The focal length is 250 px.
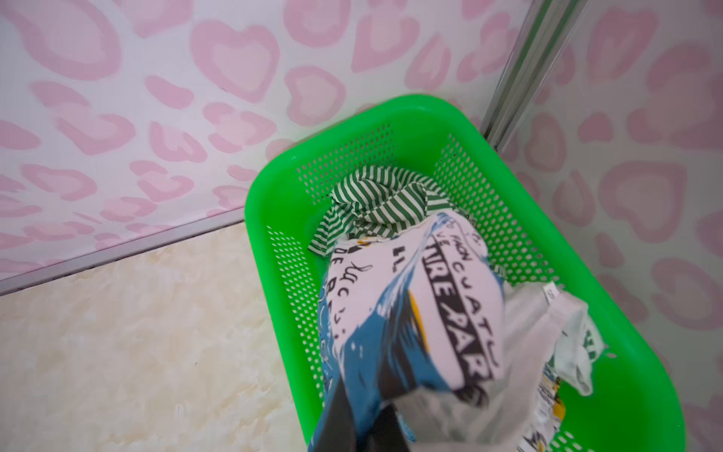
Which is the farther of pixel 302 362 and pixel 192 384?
pixel 192 384

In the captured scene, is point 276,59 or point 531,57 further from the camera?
point 531,57

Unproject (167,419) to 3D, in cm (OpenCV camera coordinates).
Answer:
(-23.3, 22.0, 30.6)

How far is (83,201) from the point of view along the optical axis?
0.319 m

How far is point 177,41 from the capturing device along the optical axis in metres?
0.202

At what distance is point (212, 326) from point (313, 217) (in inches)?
7.51

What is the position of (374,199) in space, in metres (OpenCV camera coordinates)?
(0.019, -0.030, 0.323)

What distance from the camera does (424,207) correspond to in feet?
0.974

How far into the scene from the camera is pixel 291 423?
0.287m

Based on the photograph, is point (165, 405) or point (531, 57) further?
point (165, 405)

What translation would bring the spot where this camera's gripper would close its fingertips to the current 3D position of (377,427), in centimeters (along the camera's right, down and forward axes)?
(0.5, -0.5, -3.4)

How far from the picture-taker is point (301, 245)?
337 mm

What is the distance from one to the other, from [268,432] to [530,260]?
13.01 inches

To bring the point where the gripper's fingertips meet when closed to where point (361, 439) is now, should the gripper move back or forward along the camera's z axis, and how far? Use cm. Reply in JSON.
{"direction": "back", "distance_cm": 3.5}

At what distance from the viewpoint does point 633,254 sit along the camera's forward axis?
0.825ft

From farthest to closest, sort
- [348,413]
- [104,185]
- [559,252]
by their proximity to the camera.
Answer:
[104,185], [559,252], [348,413]

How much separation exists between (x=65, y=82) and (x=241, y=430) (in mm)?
358

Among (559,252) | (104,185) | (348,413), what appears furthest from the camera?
(104,185)

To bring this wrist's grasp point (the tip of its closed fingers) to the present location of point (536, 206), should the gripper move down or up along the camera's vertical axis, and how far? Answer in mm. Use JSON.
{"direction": "up", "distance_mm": 66}

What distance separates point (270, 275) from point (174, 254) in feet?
0.769

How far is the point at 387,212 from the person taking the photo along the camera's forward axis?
1.003 feet

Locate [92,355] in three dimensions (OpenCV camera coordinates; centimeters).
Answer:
(-36.6, 16.8, 34.6)

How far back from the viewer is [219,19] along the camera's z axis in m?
0.196

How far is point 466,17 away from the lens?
23.6 centimetres

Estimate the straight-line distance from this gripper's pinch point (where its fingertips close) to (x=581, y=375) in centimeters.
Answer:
22.0

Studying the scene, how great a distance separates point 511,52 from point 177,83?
34.1 centimetres

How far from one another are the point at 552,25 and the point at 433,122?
0.132m
